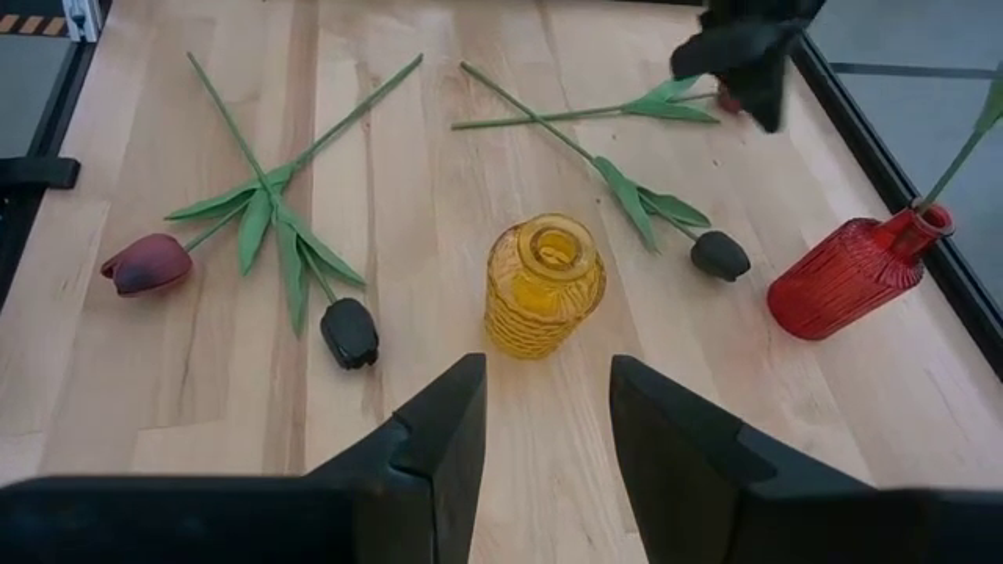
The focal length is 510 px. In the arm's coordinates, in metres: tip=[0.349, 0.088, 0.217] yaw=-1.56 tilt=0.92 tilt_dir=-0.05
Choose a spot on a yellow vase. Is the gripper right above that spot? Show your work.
Yellow vase: pixel (544, 263)
Spot straight below the gripper: (490, 516)
Error right in the image: about 0.022 m
Error up in the image: about 0.118 m
Image right, in the arm's axes = (cos(yaw), sin(yaw)) = (cos(-1.56), sin(-1.56)) = (0.011, -1.000)
Image up, in the arm's axes = (-sin(yaw), cos(yaw)) = (1.000, 0.011)
Move = error right * image right + error up * image up = 0.022 * (0.011, -1.000) + 0.118 * (1.000, 0.011) = (0.118, -0.021) m
Target = tip + move = (0.349, 0.088) + (0.118, -0.021) = (0.467, 0.067) m
Length of the move = sqrt(0.118^2 + (-0.021)^2) = 0.120 m
Lined up (within 0.02 m)? 0.120 >= 0.02, so no
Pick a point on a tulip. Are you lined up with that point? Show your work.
Tulip: pixel (148, 267)
Spot straight below the gripper: (490, 516)
Error right in the image: about -0.220 m
Error up in the image: about 0.132 m
Image right, in the arm's axes = (cos(yaw), sin(yaw)) = (cos(-1.56), sin(-1.56)) = (0.011, -1.000)
Image up, in the arm's axes = (-sin(yaw), cos(yaw)) = (1.000, 0.011)
Move = error right * image right + error up * image up = -0.220 * (0.011, -1.000) + 0.132 * (1.000, 0.011) = (0.130, 0.221) m
Target = tip + move = (0.349, 0.088) + (0.130, 0.221) = (0.479, 0.309) m
Length of the move = sqrt(0.130^2 + 0.221^2) = 0.256 m
Lined up (within 0.02 m)? 0.256 >= 0.02, so no
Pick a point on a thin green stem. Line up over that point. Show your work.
Thin green stem: pixel (475, 72)
Spot straight below the gripper: (490, 516)
Error right in the image: about -0.023 m
Error up in the image: about 0.396 m
Image right, in the arm's axes = (cos(yaw), sin(yaw)) = (cos(-1.56), sin(-1.56)) = (0.011, -1.000)
Image up, in the arm's axes = (-sin(yaw), cos(yaw)) = (1.000, 0.011)
Move = error right * image right + error up * image up = -0.023 * (0.011, -1.000) + 0.396 * (1.000, 0.011) = (0.396, 0.027) m
Target = tip + move = (0.349, 0.088) + (0.396, 0.027) = (0.745, 0.115) m
Length of the move = sqrt(0.396^2 + 0.027^2) = 0.397 m
Lined up before the move (within 0.02 m)? 0.397 >= 0.02, so no
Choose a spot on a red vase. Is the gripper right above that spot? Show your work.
Red vase: pixel (862, 267)
Spot straight below the gripper: (490, 516)
Error right in the image: about 0.247 m
Error up in the image: about 0.150 m
Image right, in the arm's axes = (cos(yaw), sin(yaw)) = (cos(-1.56), sin(-1.56)) = (0.011, -1.000)
Image up, in the arm's axes = (-sin(yaw), cos(yaw)) = (1.000, 0.011)
Move = error right * image right + error up * image up = 0.247 * (0.011, -1.000) + 0.150 * (1.000, 0.011) = (0.153, -0.245) m
Target = tip + move = (0.349, 0.088) + (0.153, -0.245) = (0.502, -0.157) m
Length of the move = sqrt(0.153^2 + (-0.245)^2) = 0.289 m
Lined up (within 0.02 m)? 0.289 >= 0.02, so no
